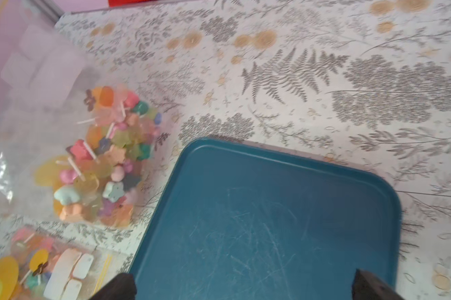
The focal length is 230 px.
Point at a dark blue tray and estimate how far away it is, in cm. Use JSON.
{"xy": [268, 224], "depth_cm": 25.7}
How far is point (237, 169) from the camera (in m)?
0.297
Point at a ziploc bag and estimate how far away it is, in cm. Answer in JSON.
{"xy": [42, 281], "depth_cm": 30.3}
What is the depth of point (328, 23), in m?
0.358
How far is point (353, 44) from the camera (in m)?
0.329
